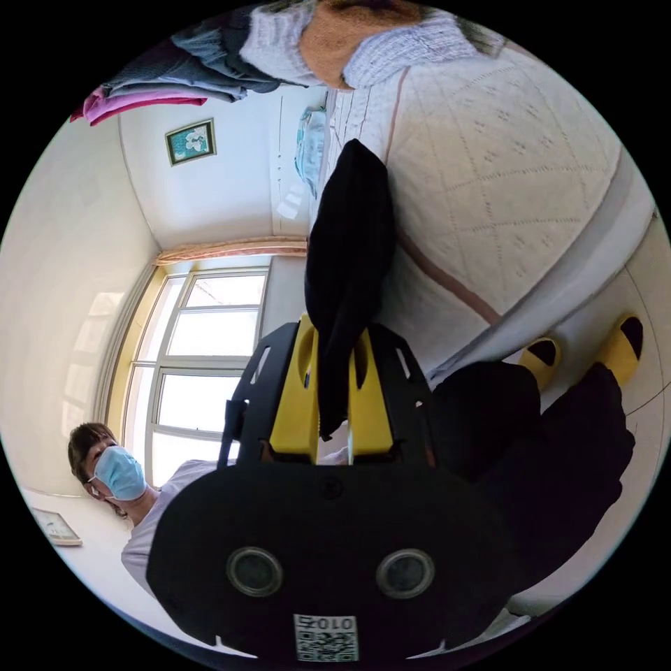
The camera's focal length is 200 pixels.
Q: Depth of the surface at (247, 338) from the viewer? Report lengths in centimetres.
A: Approx. 228.8 centimetres
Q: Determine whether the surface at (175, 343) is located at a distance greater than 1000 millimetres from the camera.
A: Yes
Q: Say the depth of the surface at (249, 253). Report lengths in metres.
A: Approx. 2.469 metres
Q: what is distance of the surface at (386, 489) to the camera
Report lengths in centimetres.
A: Approx. 4.4 centimetres
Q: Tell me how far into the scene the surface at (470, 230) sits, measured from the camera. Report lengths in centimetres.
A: Approx. 10.9 centimetres
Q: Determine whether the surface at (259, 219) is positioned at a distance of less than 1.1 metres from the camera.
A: No
